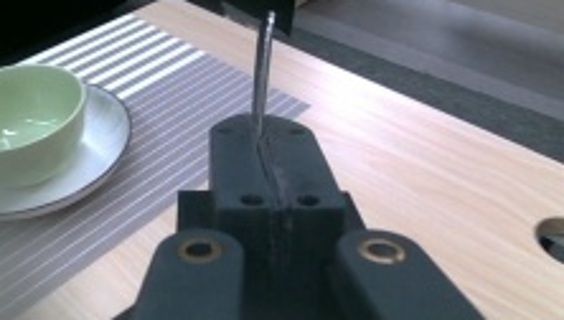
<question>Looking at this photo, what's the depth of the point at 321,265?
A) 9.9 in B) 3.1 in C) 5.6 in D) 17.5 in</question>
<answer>B) 3.1 in</answer>
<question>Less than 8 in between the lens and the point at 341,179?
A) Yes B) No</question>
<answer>B) No</answer>
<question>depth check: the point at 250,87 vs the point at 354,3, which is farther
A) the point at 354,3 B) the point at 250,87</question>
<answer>A) the point at 354,3</answer>
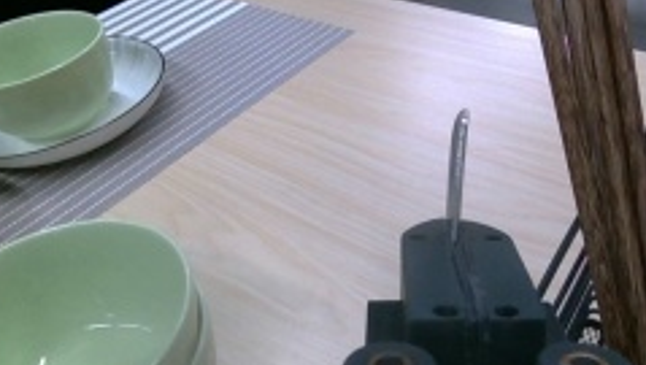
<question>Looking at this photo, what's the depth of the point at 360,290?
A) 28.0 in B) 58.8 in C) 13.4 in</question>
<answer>C) 13.4 in</answer>
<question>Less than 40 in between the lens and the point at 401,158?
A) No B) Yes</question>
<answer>B) Yes</answer>
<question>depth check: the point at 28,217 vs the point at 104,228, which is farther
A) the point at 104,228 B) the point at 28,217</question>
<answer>B) the point at 28,217</answer>
